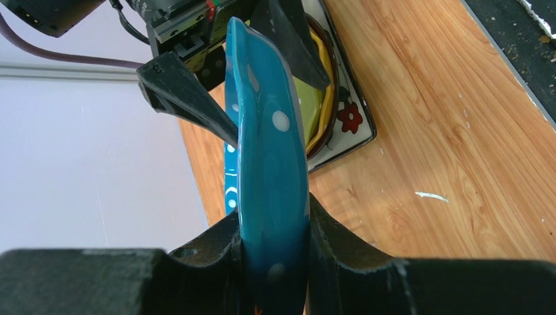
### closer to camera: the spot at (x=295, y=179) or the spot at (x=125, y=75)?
Closer: the spot at (x=295, y=179)

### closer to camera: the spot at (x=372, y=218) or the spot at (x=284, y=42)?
Closer: the spot at (x=284, y=42)

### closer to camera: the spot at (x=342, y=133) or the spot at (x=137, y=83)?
Closer: the spot at (x=342, y=133)

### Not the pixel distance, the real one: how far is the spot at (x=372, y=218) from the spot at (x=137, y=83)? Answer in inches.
Close to 31.3in.

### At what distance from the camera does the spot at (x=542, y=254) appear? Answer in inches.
Approximately 8.7in.

